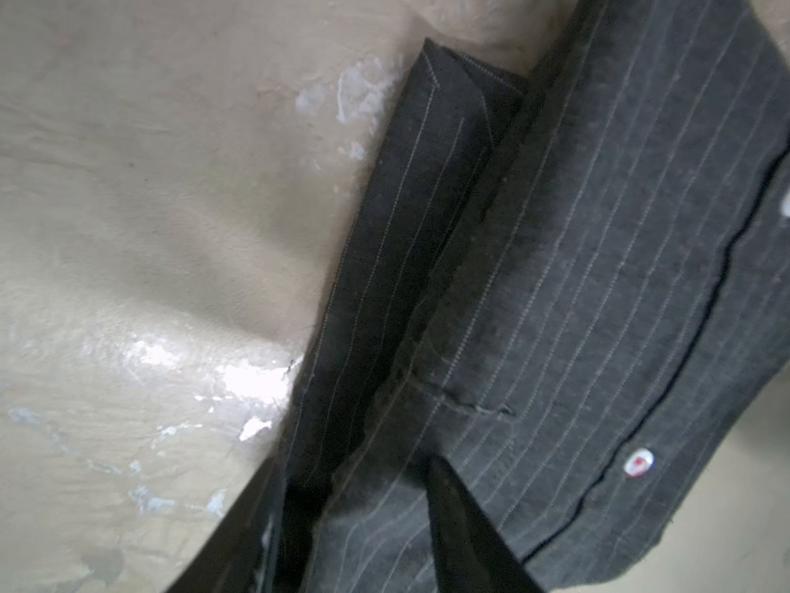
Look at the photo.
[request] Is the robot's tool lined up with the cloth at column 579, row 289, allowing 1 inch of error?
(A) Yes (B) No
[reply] B
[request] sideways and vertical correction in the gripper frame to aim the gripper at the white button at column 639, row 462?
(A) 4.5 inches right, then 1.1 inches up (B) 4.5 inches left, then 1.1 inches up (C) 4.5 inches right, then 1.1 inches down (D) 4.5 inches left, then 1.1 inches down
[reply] C
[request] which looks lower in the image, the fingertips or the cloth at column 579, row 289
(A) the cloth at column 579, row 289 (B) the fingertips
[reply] B
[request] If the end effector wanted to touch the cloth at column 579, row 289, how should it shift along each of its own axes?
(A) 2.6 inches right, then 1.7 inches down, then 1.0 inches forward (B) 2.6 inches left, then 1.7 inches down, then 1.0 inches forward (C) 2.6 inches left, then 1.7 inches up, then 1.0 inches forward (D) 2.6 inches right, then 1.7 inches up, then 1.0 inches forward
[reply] D
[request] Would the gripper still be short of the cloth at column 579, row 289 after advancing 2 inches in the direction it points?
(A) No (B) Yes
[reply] A
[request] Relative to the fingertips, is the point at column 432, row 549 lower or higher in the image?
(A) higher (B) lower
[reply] B
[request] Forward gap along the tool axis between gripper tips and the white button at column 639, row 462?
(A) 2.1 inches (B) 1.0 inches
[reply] B
